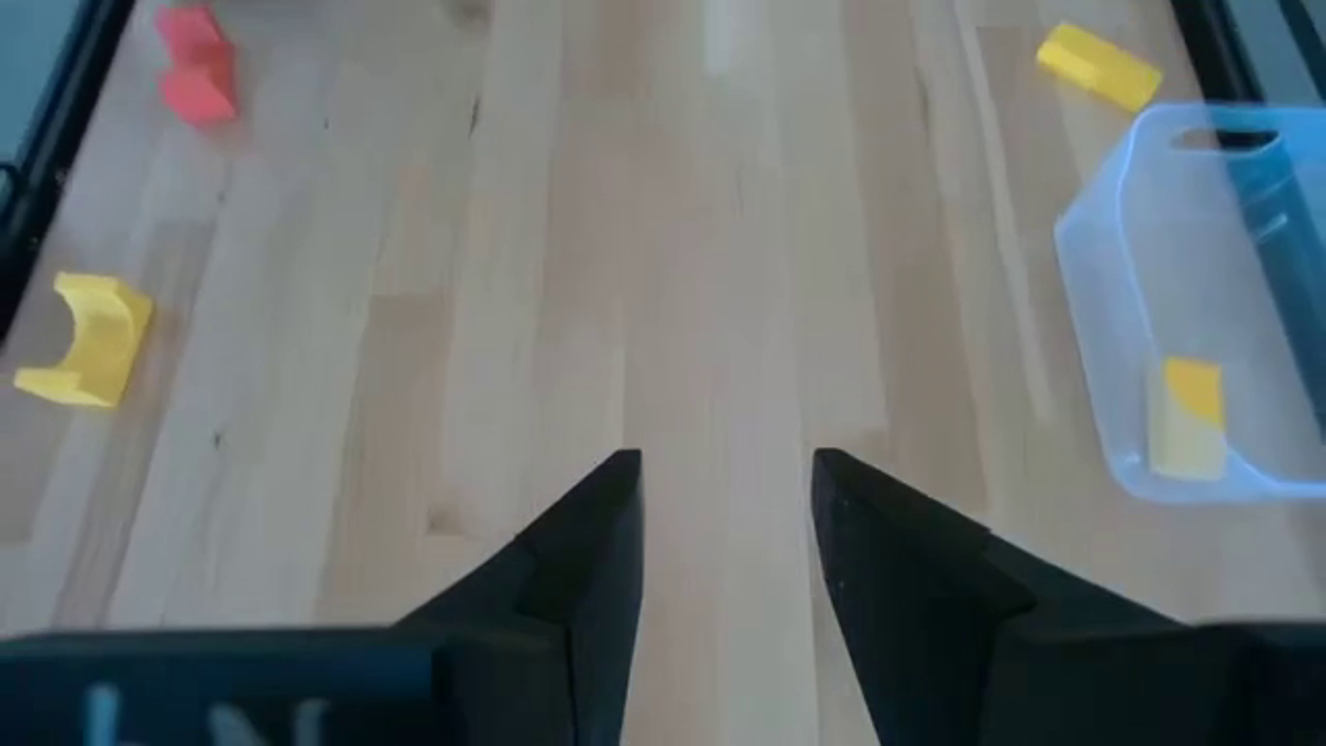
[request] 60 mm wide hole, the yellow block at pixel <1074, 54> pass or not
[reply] yes
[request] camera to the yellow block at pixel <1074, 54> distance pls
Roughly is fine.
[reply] 439 mm
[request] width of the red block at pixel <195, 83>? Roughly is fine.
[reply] 37 mm
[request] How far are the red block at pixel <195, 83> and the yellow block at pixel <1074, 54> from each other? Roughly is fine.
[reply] 543 mm
